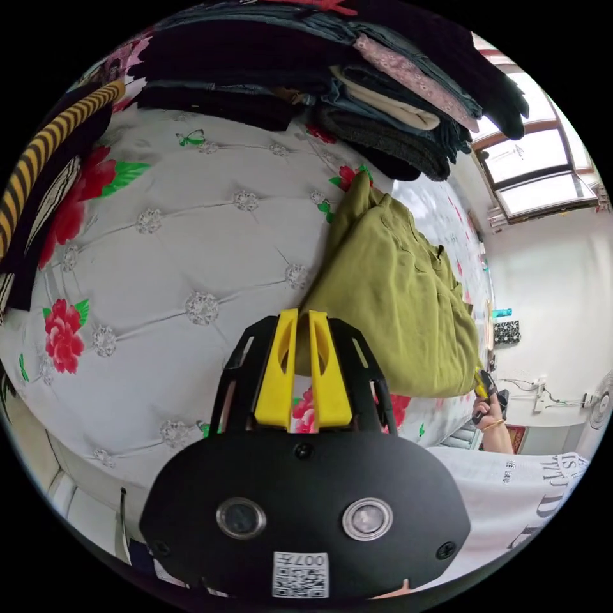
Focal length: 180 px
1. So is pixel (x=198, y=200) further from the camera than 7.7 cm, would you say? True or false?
True
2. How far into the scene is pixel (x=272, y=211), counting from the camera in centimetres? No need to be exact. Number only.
20
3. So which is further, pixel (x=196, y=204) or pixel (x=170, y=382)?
pixel (x=196, y=204)
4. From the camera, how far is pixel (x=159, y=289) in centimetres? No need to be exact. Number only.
14
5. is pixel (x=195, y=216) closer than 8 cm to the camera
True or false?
False
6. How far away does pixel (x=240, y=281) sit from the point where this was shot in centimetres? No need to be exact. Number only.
18
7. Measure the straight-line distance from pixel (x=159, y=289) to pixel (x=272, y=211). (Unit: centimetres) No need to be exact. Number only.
16
